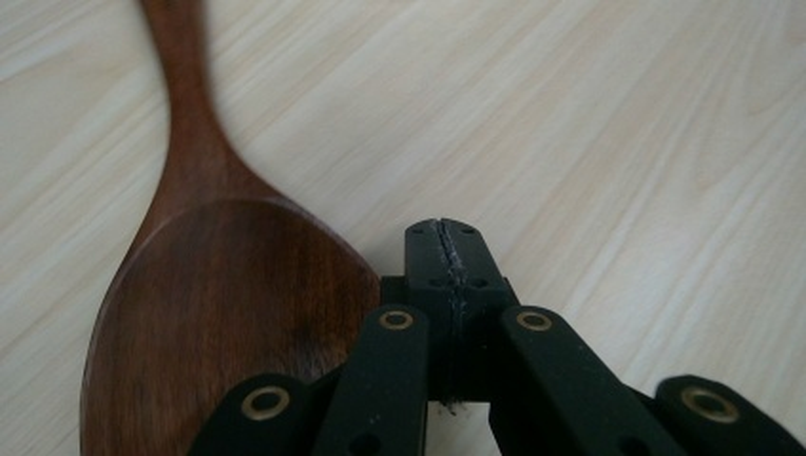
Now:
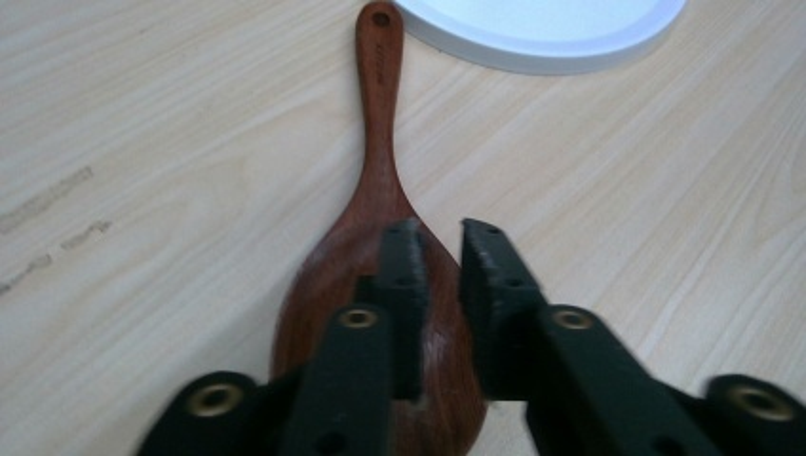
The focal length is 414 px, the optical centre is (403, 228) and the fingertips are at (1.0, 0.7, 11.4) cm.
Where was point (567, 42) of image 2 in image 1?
out of view
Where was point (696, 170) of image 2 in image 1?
[617, 97]
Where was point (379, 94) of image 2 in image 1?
[170, 23]
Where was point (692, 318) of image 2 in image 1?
[622, 291]
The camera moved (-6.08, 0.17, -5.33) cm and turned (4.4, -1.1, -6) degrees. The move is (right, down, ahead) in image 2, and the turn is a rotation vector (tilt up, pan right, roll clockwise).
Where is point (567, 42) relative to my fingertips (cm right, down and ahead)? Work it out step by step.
Match in image 1: out of view, so can't triangulate
Depth by eye ~ 21.0 cm
Right of the camera = (x - centre x) * depth / focal length = (567 - 403) * 21.0 / 414 = 8.3 cm
Down from the camera = (y - centre y) * depth / focal length = (42 - 228) * 21.0 / 414 = -9.4 cm
From the fingertips = (right, down, depth) - fingertips = (8.3, -9.4, 21.0) - (1.0, 0.7, 11.4) = (7.3, -10.1, 9.6) cm
Between the fingers? no
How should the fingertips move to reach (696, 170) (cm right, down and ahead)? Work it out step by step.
Match in image 1: (617, 97)
Lens distortion: small
With the camera's turn undone = (617, 97) rotated by (-4.4, 1.1, 6) degrees = (634, 153)
Disparity in x = 634 - 696 = -62 px
Pixels from centre = 634 - 403 = 231 px
Depth = (focal length * move right - pixels from centre * move ahead) / disparity = (414 * (-6.08) - 231 * (-5.33)) / (-62) = (-2517.12 - (-1231.23)) / (-62) = -1285.89 / (-62) = 20.7 cm
Right of the camera ~ 14.8 cm
Down from the camera ~ -3.0 cm
From the fingertips = (right, down, depth) - fingertips = (14.8, -3.0, 20.7) - (1.0, 0.7, 11.4) = (13.8, -3.7, 9.3) cm
Between the fingers? no
